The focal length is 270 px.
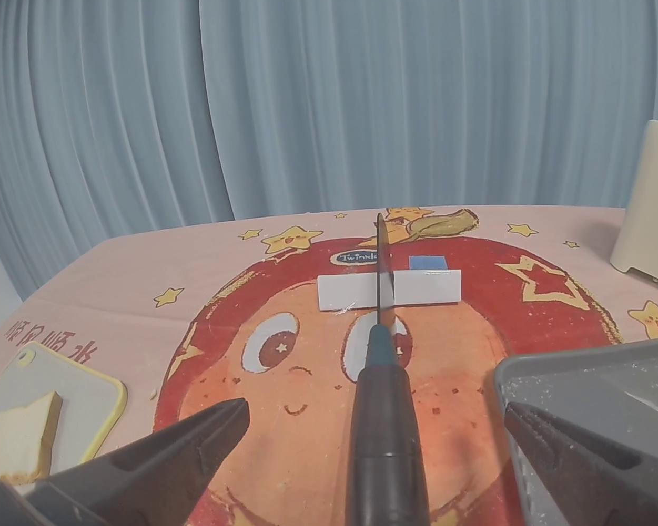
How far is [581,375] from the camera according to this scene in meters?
0.111

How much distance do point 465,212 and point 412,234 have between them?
116 mm

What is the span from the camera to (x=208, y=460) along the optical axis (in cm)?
7.3

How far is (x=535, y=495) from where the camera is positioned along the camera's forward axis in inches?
2.84

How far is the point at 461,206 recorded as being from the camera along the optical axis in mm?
395

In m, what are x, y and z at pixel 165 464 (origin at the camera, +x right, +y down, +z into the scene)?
(-0.044, 0.050, 0.055)

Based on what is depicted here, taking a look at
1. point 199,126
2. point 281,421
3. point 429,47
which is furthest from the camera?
point 199,126

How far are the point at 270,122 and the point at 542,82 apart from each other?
0.896 metres

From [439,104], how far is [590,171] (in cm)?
61.6

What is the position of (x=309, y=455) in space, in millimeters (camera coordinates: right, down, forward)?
(-13, 99, 124)

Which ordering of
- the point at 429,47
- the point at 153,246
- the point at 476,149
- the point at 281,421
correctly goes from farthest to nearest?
the point at 476,149, the point at 429,47, the point at 153,246, the point at 281,421

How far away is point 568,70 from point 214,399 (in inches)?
46.05

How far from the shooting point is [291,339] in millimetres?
205

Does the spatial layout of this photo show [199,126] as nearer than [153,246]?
No

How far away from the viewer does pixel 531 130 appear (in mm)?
677

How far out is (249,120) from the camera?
87.6 cm

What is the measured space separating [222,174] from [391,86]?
64.9 cm

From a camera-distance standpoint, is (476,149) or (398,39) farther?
(476,149)

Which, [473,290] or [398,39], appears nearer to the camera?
[473,290]

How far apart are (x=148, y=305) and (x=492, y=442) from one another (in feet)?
1.110

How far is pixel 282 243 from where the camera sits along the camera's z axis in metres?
0.367

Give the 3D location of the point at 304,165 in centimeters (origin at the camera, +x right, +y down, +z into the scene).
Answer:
(-9.2, -33.9, 93.3)

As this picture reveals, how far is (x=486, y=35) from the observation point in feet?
1.907
